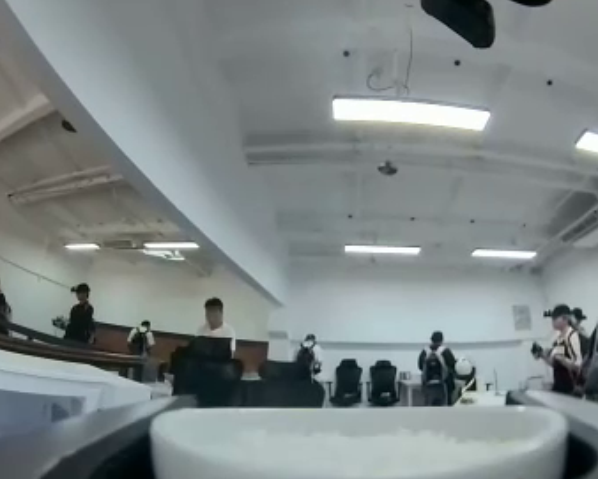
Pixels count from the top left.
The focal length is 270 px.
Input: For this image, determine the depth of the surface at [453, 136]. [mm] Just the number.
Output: 2766
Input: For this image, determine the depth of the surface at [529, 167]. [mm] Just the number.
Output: 2693
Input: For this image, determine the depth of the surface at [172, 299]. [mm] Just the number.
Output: 5442
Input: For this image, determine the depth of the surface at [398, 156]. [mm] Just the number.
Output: 3031
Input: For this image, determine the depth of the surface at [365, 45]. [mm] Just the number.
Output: 2063
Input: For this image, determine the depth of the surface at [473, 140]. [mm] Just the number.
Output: 2735
